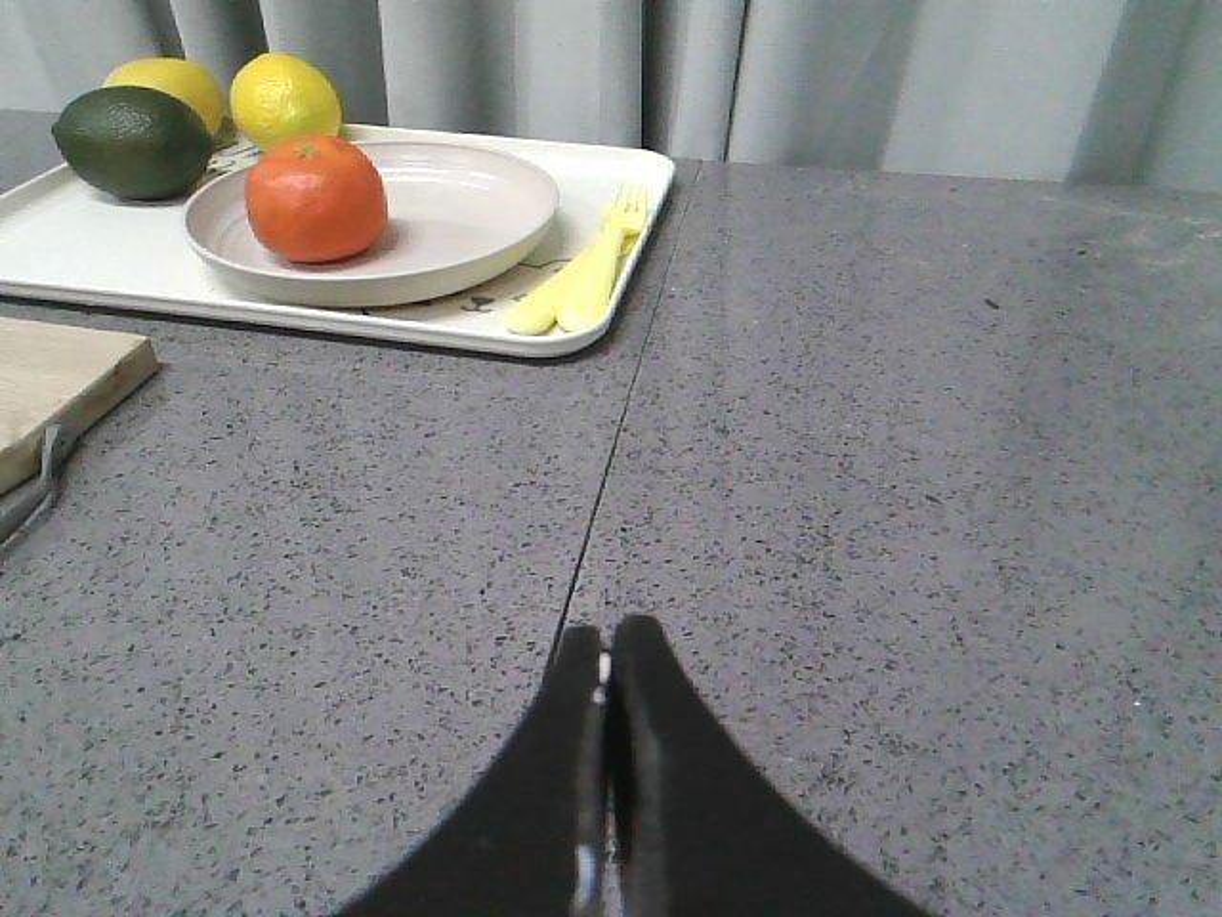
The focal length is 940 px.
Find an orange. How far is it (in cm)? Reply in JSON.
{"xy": [316, 191], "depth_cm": 47.0}
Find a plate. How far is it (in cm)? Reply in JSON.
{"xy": [472, 209], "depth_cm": 56.9}
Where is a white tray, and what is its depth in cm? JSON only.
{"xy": [73, 247], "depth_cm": 52.7}
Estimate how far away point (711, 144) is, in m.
0.667
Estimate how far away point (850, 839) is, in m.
0.244
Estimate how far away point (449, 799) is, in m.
0.252
